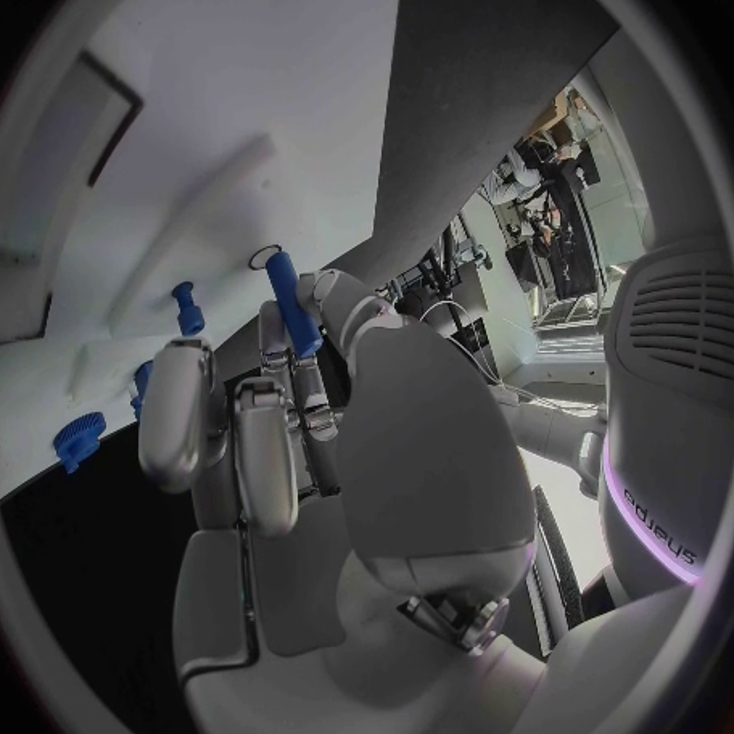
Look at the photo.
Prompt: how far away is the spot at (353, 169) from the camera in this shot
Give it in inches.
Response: Around 4.0 in.

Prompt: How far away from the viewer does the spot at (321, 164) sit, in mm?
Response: Around 84 mm.

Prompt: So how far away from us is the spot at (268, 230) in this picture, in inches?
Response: Around 3.9 in.

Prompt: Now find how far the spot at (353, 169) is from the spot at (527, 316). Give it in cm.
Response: Around 346.1 cm.

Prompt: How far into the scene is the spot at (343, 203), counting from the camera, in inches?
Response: Around 5.0 in.

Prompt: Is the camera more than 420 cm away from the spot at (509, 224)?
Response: No.

